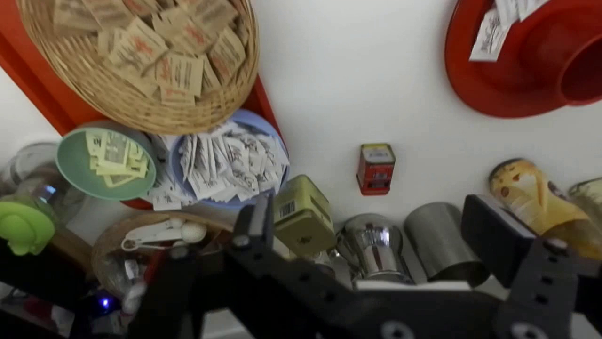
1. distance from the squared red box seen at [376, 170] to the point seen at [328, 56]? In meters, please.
0.174 m
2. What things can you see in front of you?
Packets, wicker basket, bowls, red plate, red cup, small red tin, yellow-green tin, metal jugs.
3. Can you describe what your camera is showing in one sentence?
I'm looking down at a white surface with a wicker basket and bowls full of small packets, a little red tin, metal jugs and a red plate with a red cup, with my dark gripper along the bottom.
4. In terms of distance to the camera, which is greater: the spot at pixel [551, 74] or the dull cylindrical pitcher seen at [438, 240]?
the dull cylindrical pitcher seen at [438, 240]
